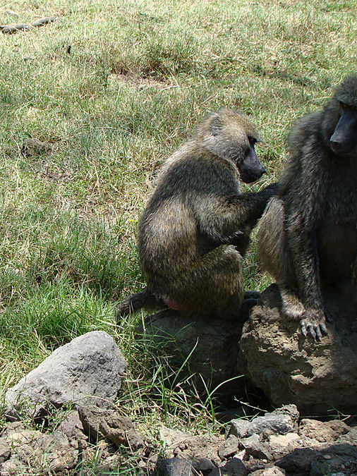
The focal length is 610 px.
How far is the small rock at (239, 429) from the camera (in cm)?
302.1
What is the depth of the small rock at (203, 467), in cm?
276.6
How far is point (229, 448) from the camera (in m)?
2.926
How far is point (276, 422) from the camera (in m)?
2.975
